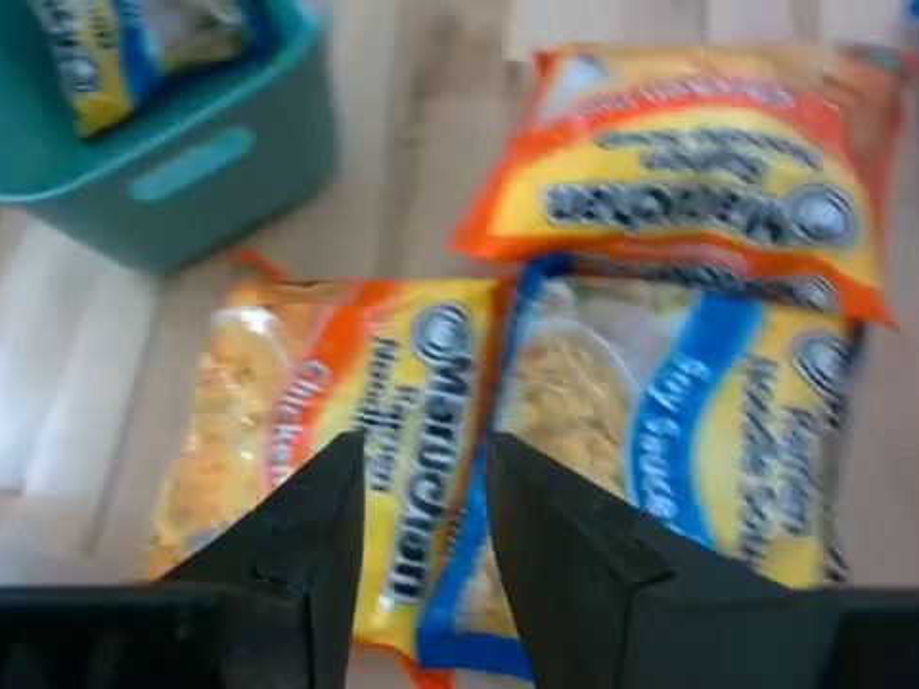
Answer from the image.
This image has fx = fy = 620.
> gripper left or right of the dangling packet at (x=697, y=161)?
left
> The dangling packet doesn't move. Which way, right or left, does the teal tub at (x=154, y=190) need to travel in the image to reach it?
right
> Is 5 cm forward too short, in the sense that the gripper's fingertips would stop short of the dangling packet? (yes/no)
yes
